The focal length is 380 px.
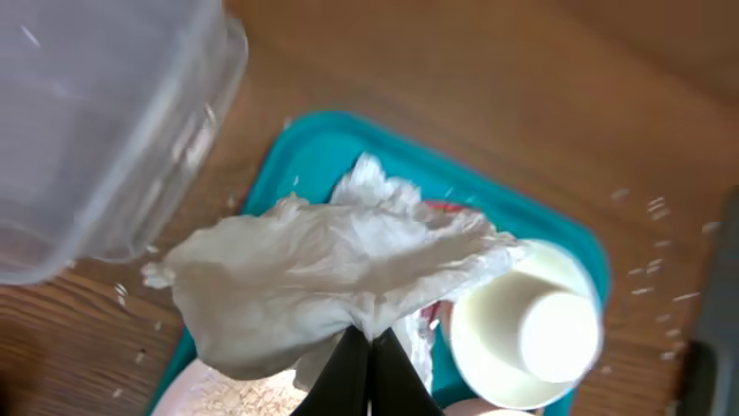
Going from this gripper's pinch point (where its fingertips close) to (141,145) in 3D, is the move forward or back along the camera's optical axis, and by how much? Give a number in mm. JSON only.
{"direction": "forward", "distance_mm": 74}

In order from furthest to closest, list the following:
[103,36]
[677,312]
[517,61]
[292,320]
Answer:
1. [677,312]
2. [517,61]
3. [103,36]
4. [292,320]

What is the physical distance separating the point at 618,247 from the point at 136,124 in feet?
1.266

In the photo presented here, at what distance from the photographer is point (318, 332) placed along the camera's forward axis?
10.3cm

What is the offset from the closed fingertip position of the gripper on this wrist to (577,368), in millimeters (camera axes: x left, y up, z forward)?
(-129, -65, 135)

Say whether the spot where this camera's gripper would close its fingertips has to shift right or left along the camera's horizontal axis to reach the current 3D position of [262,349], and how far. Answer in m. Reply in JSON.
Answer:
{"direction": "left", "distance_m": 0.031}

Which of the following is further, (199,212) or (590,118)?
(590,118)

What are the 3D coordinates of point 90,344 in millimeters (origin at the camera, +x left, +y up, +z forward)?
(189, -92, 251)

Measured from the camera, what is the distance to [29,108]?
243 mm

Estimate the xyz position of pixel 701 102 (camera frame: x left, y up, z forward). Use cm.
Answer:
(-33.1, 10.7, 37.1)

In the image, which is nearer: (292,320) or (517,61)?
(292,320)

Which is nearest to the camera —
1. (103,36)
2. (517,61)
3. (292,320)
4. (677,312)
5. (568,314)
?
(292,320)

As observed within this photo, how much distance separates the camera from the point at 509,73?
0.328 metres

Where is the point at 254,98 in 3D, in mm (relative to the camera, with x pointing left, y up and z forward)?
(87, 82, 280)

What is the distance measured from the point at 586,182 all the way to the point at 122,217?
14.86 inches

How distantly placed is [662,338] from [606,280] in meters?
0.096

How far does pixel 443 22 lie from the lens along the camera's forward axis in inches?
12.45

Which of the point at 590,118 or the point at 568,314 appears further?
the point at 590,118

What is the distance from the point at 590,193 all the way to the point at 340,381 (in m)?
0.348

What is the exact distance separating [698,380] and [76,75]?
563 millimetres

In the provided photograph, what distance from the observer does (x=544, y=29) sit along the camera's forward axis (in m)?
0.336

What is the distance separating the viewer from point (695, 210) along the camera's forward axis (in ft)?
1.199

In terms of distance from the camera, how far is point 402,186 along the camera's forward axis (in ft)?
0.968

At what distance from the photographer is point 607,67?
349mm

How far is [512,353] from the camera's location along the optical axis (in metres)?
0.233

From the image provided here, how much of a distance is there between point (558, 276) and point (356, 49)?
9.08 inches

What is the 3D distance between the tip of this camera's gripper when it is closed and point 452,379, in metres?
0.239
